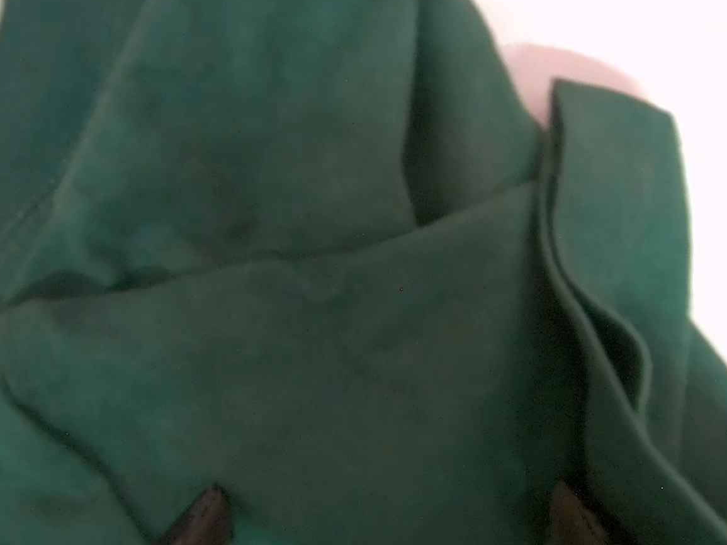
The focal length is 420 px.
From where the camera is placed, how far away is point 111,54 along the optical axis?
98 millimetres

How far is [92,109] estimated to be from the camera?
98mm

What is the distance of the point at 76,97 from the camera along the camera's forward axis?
0.10 metres

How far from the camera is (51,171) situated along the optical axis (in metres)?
0.10

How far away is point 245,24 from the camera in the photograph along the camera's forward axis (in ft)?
0.31

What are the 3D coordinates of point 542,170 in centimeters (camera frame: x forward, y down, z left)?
(9.2, -2.1, -4.0)

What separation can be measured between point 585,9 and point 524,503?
0.11 metres

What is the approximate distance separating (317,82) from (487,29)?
0.130 feet

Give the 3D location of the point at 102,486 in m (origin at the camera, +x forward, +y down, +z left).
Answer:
(0.096, 0.044, 0.057)

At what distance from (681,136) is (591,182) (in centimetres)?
3.4

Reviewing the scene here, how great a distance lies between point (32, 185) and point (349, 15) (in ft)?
0.26

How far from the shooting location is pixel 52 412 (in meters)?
0.10

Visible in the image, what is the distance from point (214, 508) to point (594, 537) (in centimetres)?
7.3

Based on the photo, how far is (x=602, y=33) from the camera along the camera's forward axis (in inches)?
3.97

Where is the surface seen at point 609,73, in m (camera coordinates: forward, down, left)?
(0.101, -0.046, -0.061)

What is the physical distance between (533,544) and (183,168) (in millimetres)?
113

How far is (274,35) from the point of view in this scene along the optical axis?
9.4 centimetres

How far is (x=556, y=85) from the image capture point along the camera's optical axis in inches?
3.71
